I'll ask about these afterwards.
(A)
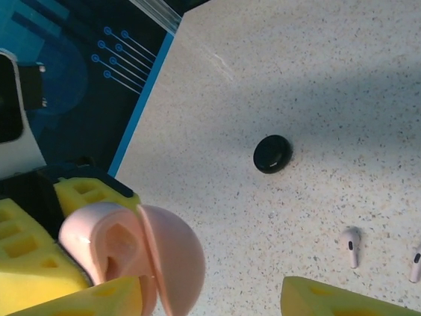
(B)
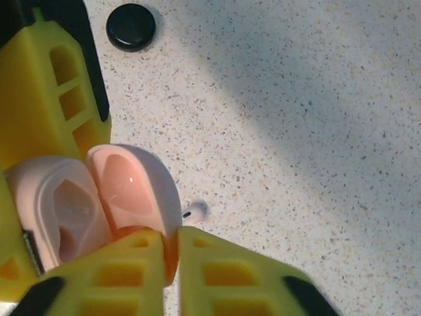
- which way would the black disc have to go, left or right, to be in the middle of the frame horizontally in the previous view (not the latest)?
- left
